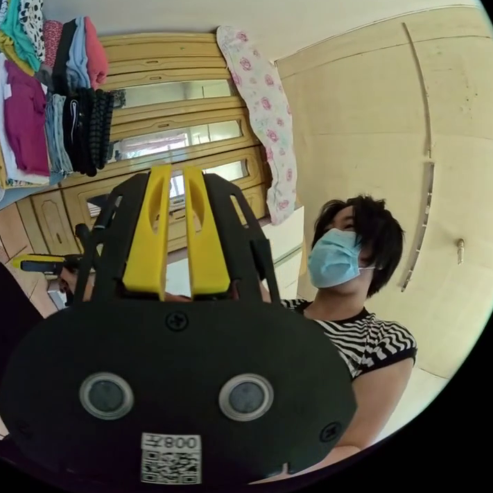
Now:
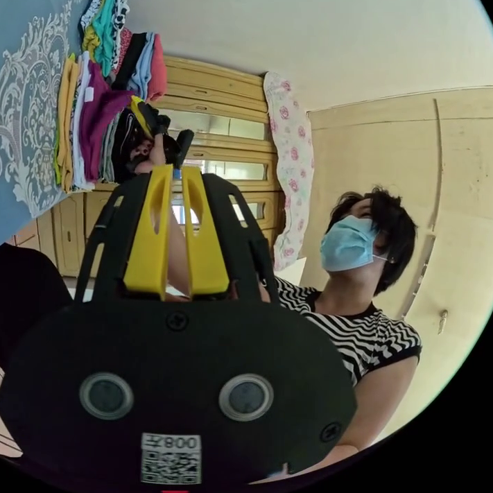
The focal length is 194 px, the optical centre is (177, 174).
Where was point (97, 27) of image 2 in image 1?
[5, 28]
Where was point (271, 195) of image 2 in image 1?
[251, 150]
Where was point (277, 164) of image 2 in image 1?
[249, 117]
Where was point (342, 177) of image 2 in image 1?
[324, 119]
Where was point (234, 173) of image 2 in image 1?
[206, 136]
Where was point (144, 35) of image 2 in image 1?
[74, 21]
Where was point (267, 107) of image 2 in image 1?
[225, 61]
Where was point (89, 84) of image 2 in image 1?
[6, 82]
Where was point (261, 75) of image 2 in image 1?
[213, 31]
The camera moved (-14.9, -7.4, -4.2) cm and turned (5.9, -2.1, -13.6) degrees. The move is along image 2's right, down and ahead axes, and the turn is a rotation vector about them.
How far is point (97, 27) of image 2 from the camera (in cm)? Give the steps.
Same point in image 1: (5, 28)
Lens distortion: too large to triangulate
Depth by eye ≈ 42.0 cm
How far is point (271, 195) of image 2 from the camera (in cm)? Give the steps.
Same point in image 1: (251, 150)
Lens distortion: too large to triangulate
Depth by eye ≈ 180.5 cm
